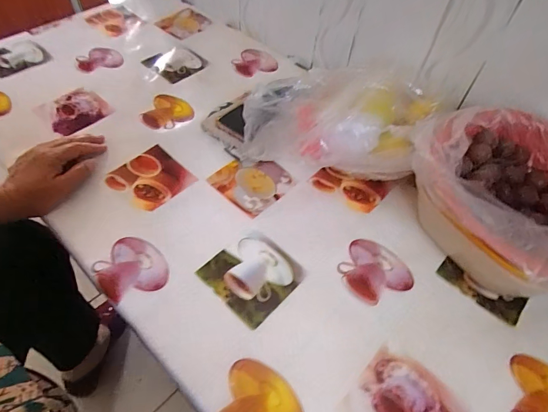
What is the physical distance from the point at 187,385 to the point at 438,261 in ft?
1.081

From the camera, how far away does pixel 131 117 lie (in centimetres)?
58.3

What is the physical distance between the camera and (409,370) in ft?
1.217

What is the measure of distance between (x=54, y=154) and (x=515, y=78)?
24.63 inches

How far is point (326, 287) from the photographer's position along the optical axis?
42.8cm

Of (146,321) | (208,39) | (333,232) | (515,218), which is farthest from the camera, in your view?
(208,39)

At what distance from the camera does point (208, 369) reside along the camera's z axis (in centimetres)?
36.3

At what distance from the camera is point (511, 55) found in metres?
0.470

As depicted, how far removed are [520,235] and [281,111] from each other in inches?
11.17

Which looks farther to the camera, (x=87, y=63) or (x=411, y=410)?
(x=87, y=63)

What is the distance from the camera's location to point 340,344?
38.6 centimetres

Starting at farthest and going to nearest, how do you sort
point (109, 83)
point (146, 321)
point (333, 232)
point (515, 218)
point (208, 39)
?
point (208, 39), point (109, 83), point (333, 232), point (146, 321), point (515, 218)

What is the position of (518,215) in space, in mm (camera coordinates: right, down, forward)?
(232, 9, 339)

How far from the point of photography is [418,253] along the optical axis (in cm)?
46.1

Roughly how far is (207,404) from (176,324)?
0.285 feet

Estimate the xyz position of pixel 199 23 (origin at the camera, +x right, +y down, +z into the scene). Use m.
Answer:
(-0.157, -0.382, 0.750)

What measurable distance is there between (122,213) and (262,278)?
205mm

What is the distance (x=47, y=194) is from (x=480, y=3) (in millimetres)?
594

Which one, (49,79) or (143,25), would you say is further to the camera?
(143,25)

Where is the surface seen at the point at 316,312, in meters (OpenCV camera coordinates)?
(0.049, 0.121, 0.407)

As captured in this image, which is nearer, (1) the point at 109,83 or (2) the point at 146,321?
(2) the point at 146,321

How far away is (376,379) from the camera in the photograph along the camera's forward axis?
36.6 centimetres

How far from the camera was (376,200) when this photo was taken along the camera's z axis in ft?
1.667
